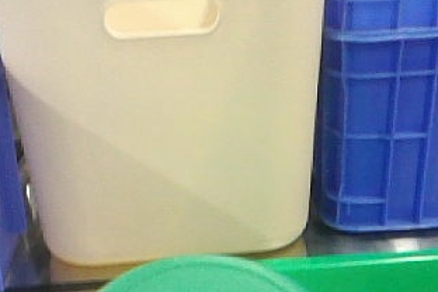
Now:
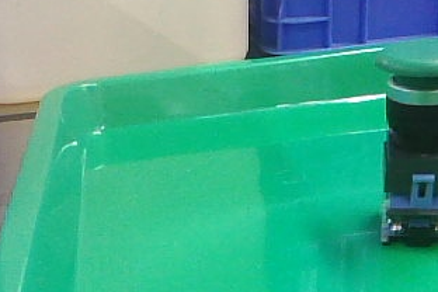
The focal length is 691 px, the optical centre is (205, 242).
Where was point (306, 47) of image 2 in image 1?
[363, 222]
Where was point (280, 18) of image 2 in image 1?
[339, 197]
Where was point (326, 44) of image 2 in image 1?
[382, 221]
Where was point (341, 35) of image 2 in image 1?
[397, 214]
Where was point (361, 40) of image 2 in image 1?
[415, 219]
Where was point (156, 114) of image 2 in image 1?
out of view
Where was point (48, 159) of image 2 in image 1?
out of view
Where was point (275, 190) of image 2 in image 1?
out of view
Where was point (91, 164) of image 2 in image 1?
out of view
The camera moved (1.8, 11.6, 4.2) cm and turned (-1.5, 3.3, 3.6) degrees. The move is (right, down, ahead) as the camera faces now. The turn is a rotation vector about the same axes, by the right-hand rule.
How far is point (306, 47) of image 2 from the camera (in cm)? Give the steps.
In image 1: (363, 222)
Lens distortion: small
Without the rotation = (363, 222) rotated by (1.5, -3.3, -3.6) degrees = (320, 196)
Shift in y = 196 - 47 = 149 px
Pixels from centre = 196 - 242 = -46 px
Depth = (focal length · move down - pixels from centre · move ahead) / shift = (691 · 11.6 - (-46) · 4.2) / 149 = (8015.6 - (-193.2)) / 149 = 8208.8 / 149 = 55.1 cm
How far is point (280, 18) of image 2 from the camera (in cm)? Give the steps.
In image 1: (339, 197)
Lens distortion: small
Without the rotation = (339, 197) rotated by (1.5, -3.3, -3.6) degrees = (295, 172)
Shift in y = 172 - 18 = 154 px
Pixels from centre = 172 - 242 = -70 px
Depth = (focal length · move down - pixels from centre · move ahead) / shift = (691 · 11.6 - (-70) · 4.2) / 154 = (8015.6 - (-294)) / 154 = 8309.6 / 154 = 54.0 cm
